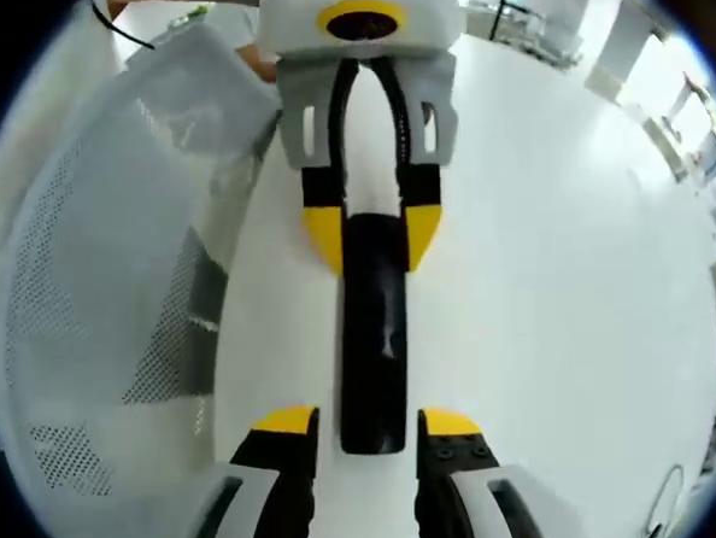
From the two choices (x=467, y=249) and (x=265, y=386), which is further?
(x=467, y=249)

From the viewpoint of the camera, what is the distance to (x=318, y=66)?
0.099m

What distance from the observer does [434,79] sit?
0.331ft

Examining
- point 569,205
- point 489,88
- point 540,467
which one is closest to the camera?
point 540,467

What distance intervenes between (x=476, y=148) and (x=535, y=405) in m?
0.237

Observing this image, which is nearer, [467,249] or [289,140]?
[289,140]

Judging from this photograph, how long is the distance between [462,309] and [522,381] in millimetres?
72

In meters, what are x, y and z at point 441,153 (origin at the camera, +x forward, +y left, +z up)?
(0.122, -0.044, 0.063)

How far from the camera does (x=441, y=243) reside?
179 millimetres

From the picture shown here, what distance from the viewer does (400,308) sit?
0.503 feet

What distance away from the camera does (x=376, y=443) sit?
0.403ft

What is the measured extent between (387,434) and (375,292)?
8.7 centimetres

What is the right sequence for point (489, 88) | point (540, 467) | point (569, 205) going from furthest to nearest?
point (489, 88), point (569, 205), point (540, 467)

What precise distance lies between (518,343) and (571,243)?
0.399 ft

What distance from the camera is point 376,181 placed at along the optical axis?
0.658 feet

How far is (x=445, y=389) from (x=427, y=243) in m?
0.093

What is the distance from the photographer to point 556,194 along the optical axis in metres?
0.199

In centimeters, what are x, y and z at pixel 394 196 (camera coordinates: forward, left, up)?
(19.5, -2.9, 5.8)

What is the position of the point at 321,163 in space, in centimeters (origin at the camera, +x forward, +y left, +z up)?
(12.8, 2.0, 5.7)

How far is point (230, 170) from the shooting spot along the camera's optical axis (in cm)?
22.2

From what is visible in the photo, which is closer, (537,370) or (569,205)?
(537,370)

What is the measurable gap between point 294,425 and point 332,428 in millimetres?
65

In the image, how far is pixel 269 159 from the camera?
215mm
